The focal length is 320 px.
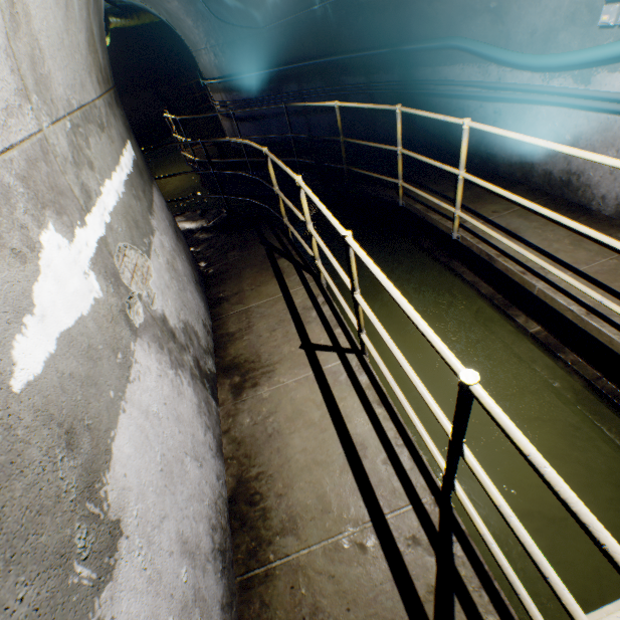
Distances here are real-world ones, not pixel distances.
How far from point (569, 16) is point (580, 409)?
3.86 meters

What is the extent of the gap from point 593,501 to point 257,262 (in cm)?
420

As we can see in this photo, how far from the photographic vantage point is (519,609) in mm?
2278

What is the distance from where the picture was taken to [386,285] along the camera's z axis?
67.0 inches

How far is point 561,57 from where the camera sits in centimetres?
335

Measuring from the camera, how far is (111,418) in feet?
4.26

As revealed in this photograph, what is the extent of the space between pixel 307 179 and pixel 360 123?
1.54 metres

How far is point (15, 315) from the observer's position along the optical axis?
3.18ft

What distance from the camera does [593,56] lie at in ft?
10.1

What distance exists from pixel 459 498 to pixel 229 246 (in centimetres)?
436

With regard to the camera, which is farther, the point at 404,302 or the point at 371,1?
the point at 371,1

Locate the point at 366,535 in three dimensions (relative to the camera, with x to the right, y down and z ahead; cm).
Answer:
(34, 138, 196)

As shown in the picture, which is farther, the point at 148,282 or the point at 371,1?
the point at 371,1

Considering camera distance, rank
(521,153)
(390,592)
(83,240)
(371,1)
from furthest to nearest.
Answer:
(371,1)
(521,153)
(390,592)
(83,240)

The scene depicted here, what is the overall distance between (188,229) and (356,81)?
13.9ft

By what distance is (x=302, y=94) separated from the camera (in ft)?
23.1

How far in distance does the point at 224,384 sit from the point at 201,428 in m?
0.80

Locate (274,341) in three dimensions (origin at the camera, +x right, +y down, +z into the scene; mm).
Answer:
(-365, 326, 3319)

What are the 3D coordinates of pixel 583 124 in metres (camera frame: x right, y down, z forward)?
(2.96, -2.01, 3.54)

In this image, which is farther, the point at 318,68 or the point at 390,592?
the point at 318,68

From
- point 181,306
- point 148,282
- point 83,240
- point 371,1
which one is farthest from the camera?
point 371,1

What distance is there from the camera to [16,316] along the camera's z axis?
0.97 metres

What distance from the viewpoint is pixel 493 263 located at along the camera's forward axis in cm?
359
